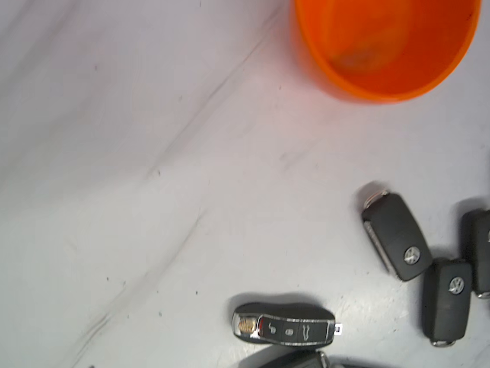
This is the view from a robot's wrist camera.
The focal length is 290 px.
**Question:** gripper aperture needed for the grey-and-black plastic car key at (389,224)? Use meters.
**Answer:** ~0.035m

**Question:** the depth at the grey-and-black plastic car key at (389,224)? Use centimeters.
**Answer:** ~21.7cm

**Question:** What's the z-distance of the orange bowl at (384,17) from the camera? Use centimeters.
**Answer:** ~19.9cm

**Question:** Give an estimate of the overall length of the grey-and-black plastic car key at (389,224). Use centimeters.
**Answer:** ~6.7cm

